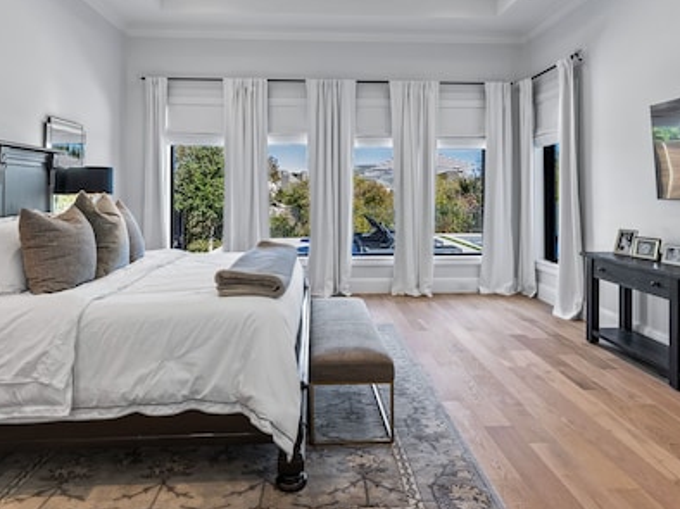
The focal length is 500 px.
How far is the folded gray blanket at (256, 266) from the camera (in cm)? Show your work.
Opposite edges: (216, 272), (293, 272)
Real span ≈ 35.8 cm
Span in pixels = 293 - 216 = 77 px
Distance = focal length × real span / span in pixels = 500 × 35.8 / 77 = 232.5 cm
